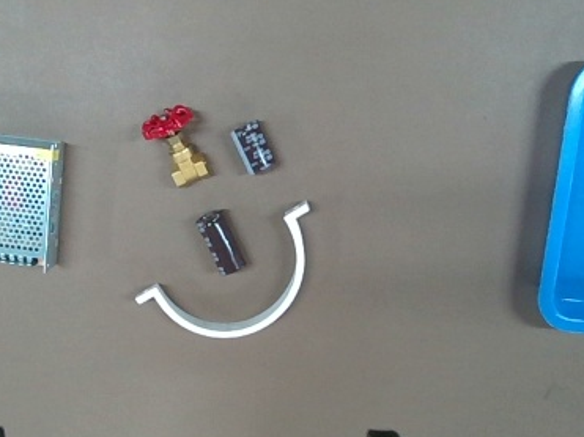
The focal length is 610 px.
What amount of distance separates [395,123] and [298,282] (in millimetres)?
183

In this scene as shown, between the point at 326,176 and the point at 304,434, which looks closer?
the point at 326,176

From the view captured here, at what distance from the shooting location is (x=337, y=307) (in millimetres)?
643

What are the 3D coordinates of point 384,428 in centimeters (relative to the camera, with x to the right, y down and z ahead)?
(9.9, 22.8, 66.8)

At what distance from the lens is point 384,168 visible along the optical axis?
0.621 metres

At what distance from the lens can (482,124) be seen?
619mm

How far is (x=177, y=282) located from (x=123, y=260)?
0.199 ft

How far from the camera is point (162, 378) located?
2.123ft

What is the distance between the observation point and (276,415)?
66.0cm

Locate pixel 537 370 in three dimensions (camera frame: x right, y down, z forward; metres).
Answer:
(0.256, 0.160, 0.666)

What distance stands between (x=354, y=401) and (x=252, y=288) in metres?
0.167

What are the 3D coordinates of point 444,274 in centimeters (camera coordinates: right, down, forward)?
(15.4, 5.7, 64.3)

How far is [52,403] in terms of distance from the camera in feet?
2.118

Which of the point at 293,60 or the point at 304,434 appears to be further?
the point at 304,434

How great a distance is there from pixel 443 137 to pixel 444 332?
0.202 metres

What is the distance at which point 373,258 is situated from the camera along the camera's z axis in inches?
25.04

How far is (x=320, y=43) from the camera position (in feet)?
1.961

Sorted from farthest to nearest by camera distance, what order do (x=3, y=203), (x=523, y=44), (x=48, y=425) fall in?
(x=48, y=425)
(x=523, y=44)
(x=3, y=203)

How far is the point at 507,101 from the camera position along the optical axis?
617 millimetres

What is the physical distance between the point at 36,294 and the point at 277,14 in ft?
1.246

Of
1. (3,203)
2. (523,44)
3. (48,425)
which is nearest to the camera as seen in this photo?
(3,203)

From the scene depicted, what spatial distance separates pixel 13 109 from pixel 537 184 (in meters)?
0.529
